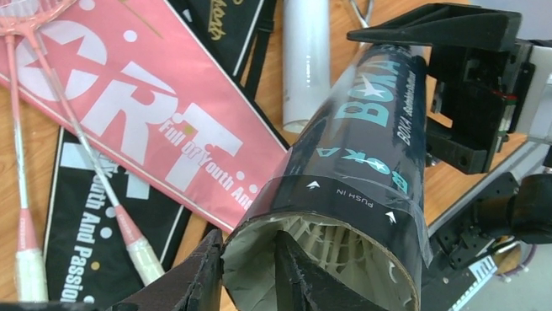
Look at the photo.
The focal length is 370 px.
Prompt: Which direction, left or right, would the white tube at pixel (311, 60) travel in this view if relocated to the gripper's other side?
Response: left

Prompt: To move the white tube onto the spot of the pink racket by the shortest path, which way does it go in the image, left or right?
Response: left

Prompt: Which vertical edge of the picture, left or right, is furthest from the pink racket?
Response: right

